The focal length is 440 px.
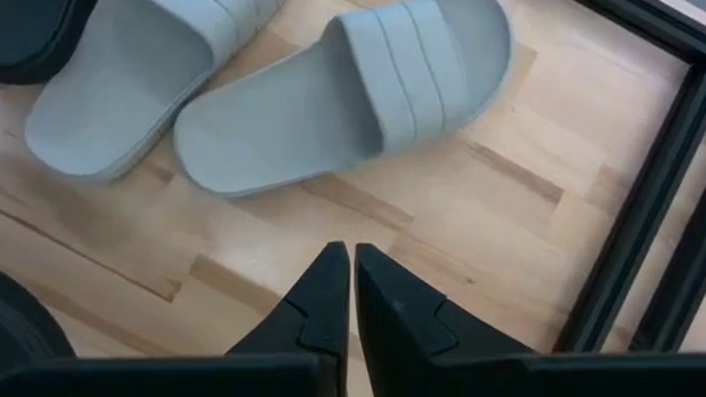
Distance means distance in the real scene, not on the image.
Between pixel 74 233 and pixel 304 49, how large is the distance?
0.221 m

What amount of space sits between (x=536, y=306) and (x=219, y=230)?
0.836 feet

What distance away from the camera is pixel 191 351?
328mm

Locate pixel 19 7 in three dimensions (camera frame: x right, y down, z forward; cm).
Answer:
(-22.2, -12.8, 27.1)

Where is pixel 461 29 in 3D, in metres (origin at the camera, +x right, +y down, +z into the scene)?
(0.077, -0.121, 0.319)

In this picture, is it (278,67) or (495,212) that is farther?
(495,212)

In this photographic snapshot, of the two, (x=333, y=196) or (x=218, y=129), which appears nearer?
(x=218, y=129)

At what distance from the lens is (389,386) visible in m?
0.078

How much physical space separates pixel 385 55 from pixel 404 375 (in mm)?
248

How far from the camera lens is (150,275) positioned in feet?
1.065

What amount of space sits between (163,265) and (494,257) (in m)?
0.256

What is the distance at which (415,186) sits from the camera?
35.1 centimetres

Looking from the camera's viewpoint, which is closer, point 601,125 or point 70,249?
point 70,249

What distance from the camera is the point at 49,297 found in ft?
1.034

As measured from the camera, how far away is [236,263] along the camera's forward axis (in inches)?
13.11

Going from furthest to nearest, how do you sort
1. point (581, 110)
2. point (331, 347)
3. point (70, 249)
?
1. point (581, 110)
2. point (70, 249)
3. point (331, 347)

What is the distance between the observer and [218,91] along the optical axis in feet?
0.999

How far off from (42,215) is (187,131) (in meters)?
0.134

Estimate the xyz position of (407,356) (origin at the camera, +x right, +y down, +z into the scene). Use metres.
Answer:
(0.008, 0.024, 0.068)

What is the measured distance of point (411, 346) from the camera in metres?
0.065

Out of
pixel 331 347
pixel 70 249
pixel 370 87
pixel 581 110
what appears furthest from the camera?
pixel 581 110

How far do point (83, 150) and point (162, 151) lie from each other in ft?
0.178

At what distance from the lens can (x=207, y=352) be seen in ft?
1.081
